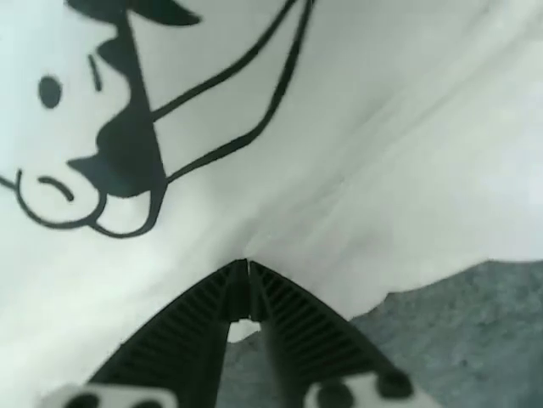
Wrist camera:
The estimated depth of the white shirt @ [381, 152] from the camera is 4.8 in.
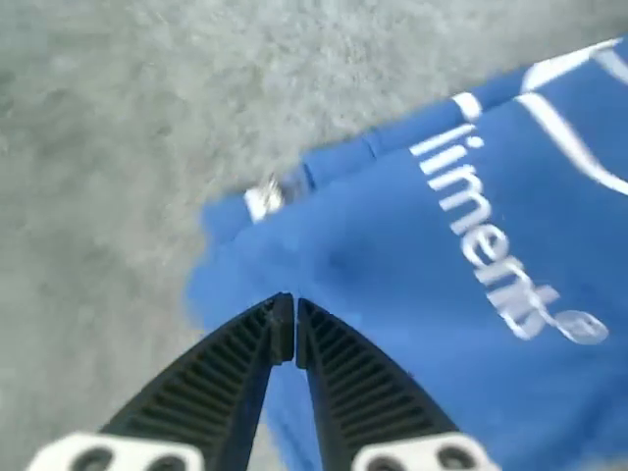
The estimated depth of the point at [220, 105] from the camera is 5.7 in.
